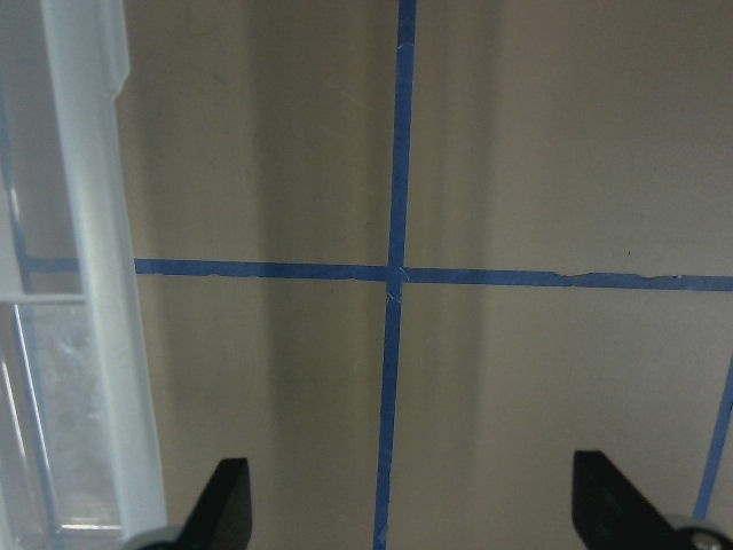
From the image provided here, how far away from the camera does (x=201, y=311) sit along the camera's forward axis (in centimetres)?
34.6

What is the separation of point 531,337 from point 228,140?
0.23 metres

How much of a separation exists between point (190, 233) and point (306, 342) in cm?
10.1

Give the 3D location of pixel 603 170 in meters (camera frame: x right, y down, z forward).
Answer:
(0.143, -0.064, 0.326)

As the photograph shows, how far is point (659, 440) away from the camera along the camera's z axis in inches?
14.92

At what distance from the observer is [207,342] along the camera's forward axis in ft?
1.15

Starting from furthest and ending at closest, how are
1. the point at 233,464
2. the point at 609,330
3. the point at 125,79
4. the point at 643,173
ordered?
the point at 609,330 > the point at 643,173 > the point at 125,79 > the point at 233,464

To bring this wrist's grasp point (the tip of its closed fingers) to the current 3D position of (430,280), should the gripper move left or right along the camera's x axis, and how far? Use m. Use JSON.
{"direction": "right", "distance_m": 0.028}

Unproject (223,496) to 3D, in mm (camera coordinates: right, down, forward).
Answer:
(-34, 52, 124)

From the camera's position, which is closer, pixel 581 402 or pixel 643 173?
pixel 643 173

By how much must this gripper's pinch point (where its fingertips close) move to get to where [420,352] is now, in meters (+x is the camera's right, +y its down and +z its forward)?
(0.023, -0.006, 0.196)

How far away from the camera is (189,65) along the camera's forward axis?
0.30m

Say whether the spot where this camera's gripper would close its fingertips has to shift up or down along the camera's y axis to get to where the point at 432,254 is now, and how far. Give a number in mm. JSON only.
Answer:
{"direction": "up", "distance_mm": 70}

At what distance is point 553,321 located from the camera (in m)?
0.35

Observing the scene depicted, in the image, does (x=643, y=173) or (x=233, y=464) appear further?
(x=643, y=173)

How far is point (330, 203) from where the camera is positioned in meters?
0.33

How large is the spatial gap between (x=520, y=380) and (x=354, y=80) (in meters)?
0.22

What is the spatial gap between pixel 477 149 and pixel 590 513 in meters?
0.23

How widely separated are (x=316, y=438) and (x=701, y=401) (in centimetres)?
27.1

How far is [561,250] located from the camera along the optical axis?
1.113 feet

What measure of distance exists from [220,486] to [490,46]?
27.5 centimetres

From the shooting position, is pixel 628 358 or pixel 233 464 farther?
pixel 628 358

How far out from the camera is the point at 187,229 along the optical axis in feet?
1.08

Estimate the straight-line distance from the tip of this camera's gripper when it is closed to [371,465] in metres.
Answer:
0.23

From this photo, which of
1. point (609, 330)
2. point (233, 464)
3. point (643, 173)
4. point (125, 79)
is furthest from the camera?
point (609, 330)

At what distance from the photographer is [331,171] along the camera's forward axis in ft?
1.06

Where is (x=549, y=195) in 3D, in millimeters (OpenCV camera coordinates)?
(111, -49, 330)
